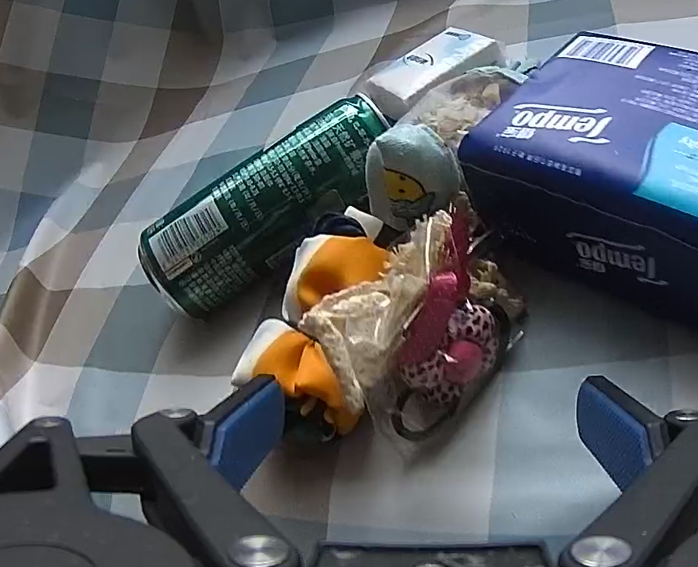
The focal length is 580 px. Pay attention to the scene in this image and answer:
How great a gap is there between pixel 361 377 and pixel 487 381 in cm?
5.4

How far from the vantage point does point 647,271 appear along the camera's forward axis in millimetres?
180

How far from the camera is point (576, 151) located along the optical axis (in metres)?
0.184

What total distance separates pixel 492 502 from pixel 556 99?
15.0 centimetres

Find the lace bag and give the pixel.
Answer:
[411, 322]

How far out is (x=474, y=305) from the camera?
0.205 metres

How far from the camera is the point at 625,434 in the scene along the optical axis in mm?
97

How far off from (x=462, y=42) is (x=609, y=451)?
11.34 inches

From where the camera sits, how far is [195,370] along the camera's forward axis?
0.944ft

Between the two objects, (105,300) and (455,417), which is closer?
(455,417)

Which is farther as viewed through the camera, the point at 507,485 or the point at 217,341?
the point at 217,341

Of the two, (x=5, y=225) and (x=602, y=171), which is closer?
(x=602, y=171)

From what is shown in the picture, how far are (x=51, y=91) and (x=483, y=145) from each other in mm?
497

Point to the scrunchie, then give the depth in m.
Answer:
(343, 264), 0.216 m

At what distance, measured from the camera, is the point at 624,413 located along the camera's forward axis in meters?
0.099

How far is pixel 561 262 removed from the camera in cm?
21.8

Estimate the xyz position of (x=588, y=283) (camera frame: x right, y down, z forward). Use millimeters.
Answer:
(92, 1, 214)

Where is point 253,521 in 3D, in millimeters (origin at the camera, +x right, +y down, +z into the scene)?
(-13, 30, 68)

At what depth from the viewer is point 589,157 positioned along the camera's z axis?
0.591 ft
